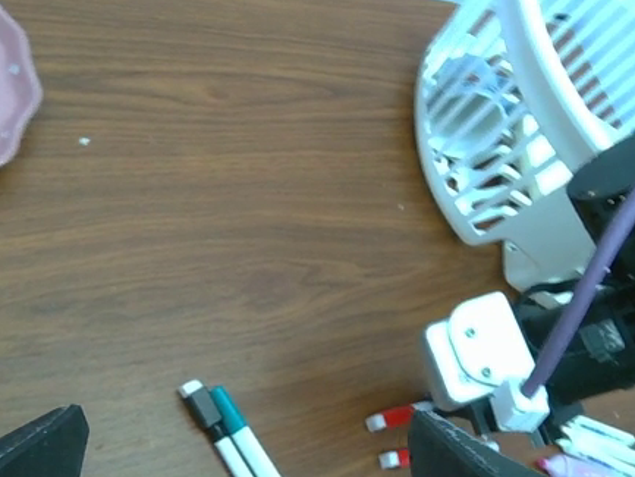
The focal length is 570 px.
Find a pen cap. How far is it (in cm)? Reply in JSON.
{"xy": [235, 423], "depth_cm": 35.0}
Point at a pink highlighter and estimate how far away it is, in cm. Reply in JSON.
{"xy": [587, 476], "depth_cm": 46.5}
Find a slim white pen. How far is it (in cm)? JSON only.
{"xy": [197, 395], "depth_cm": 34.3}
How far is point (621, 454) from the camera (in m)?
0.499
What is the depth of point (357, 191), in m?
0.483
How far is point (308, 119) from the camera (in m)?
0.489
